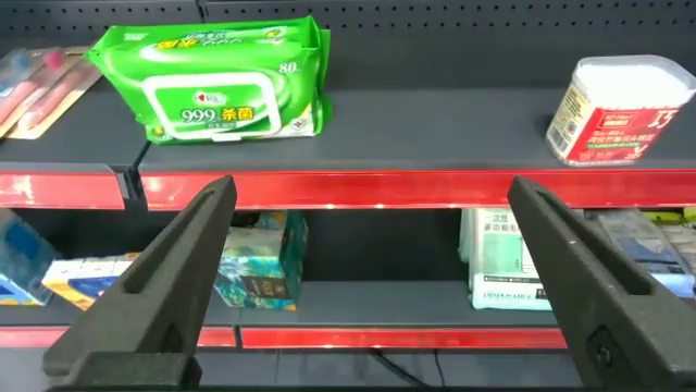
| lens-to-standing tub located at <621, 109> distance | 11.5 inches |
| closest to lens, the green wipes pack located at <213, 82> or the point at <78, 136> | The green wipes pack located at <213, 82> |
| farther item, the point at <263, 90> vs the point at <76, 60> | The point at <76, 60> |
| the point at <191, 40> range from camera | 12.4 inches |
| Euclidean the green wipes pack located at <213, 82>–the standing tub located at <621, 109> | 13.6 inches |
